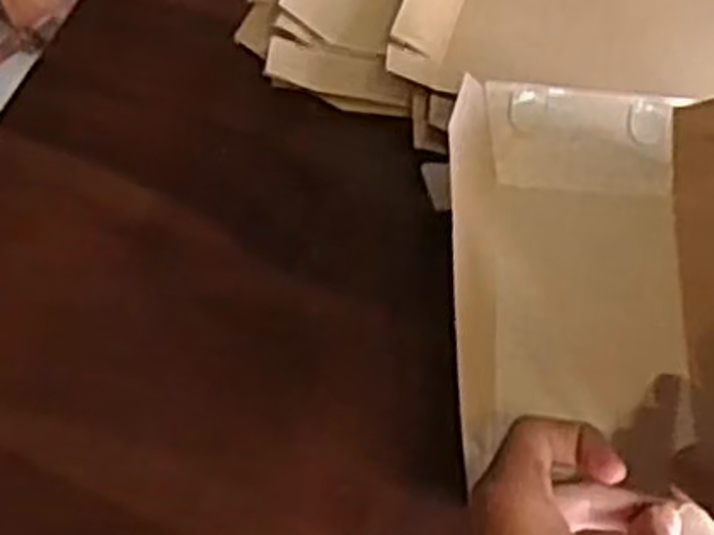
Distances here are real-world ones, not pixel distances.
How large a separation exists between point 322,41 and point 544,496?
0.994 feet

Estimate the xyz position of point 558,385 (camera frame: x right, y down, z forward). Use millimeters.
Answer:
(92, 54, 482)

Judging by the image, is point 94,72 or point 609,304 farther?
point 94,72

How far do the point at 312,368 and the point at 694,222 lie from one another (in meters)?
0.197

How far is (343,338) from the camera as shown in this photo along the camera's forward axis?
0.508 meters

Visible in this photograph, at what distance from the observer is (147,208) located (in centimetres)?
54.1

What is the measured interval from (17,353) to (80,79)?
155 millimetres

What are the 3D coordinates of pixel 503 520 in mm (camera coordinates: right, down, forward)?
(50, 86, 362)

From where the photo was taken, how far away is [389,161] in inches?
21.17

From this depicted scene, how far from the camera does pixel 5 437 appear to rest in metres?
0.487

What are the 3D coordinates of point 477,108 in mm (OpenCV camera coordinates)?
(57, -75, 489)

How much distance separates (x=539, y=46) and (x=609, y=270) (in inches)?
5.43

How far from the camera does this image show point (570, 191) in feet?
1.680

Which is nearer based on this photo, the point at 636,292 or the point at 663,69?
the point at 636,292

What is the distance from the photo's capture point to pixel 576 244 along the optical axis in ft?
1.664

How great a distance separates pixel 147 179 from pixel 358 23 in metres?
0.146

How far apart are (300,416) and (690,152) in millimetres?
228

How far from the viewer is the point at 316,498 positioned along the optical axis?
1.574ft

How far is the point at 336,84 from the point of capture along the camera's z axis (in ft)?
1.844

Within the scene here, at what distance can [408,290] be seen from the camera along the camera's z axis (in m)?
0.509
